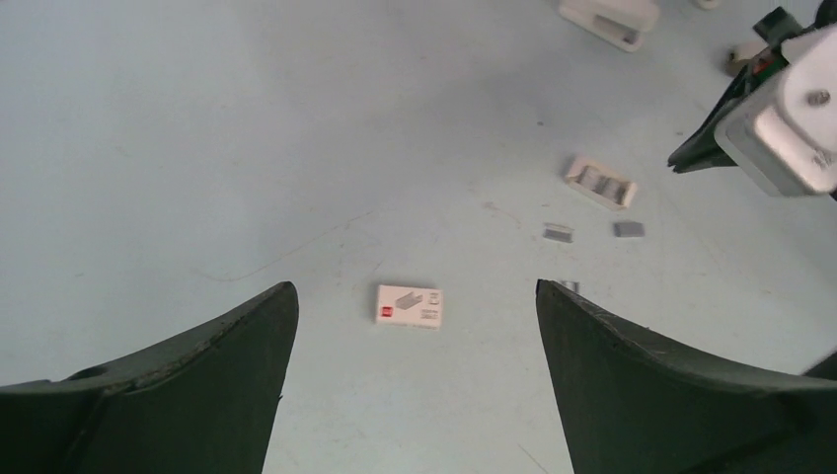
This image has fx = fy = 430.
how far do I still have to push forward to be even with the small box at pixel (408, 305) 4.1 inches forward.
